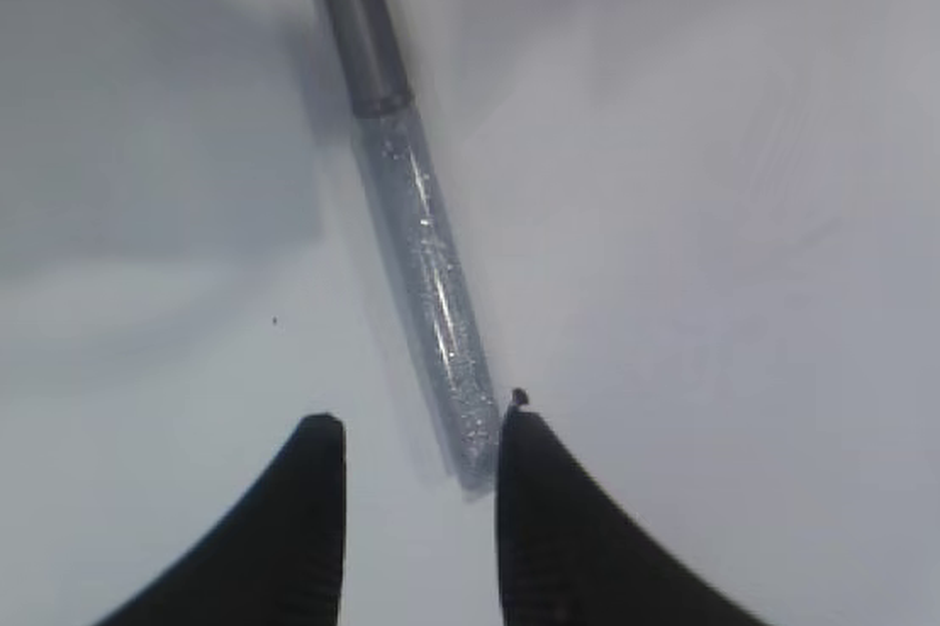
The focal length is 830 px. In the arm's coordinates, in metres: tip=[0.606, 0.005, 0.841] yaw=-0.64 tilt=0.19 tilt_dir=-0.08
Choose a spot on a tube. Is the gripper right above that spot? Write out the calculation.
Tube: at (402, 224)
Where the gripper would land: (367, 307)
Error right in the picture ≈ 0.008 m
Error up in the picture ≈ 0.020 m
Picture right, in the arm's axes = (cos(yaw), sin(yaw)) = (cos(-0.64), sin(-0.64)) = (0.802, -0.597)
Picture up, in the arm's axes = (-sin(yaw), cos(yaw)) = (0.597, 0.802)
Move = error right · picture right + error up · picture up = 0.008 · (0.802, -0.597) + 0.020 · (0.597, 0.802) = (0.018, 0.011) m
Goal = tip + move = (0.606, 0.005) + (0.018, 0.011) = (0.624, 0.016) m
Length of the move = √(0.018² + 0.011²) = 0.021 m
Lined up (within 0.02 m)? 0.021 ≥ 0.02, so no
